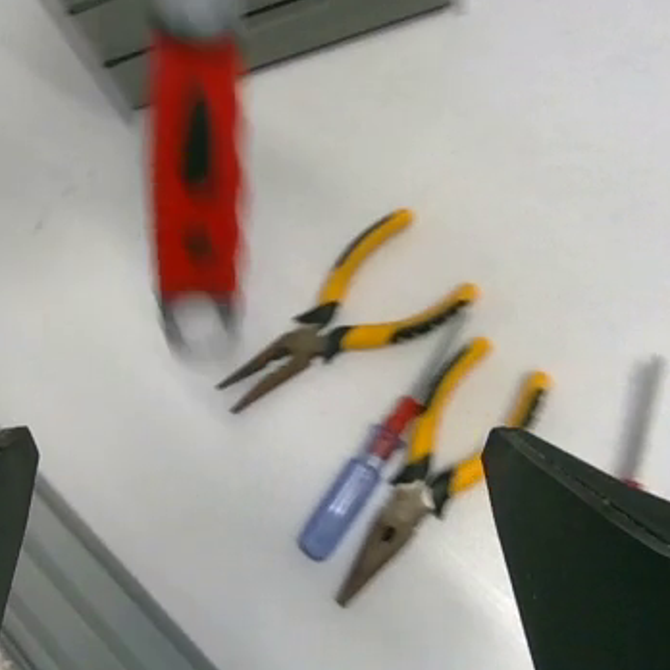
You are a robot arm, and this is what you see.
Query: How deep is the small blue-handled screwdriver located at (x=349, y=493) relative to the fingertips, in the gripper's pointing direction in cm? Format: JSON
Result: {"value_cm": 12.5}
Query: I want to know the distance between the gripper fingertips and the pliers located at (x=307, y=341). Give it in cm. Format: JSON
Result: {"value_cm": 30.4}
Query: How far sideways must you move the gripper to be aligned with the small blue-handled screwdriver in cm? Format: JSON Count right as positive.
Result: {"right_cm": 4.8}
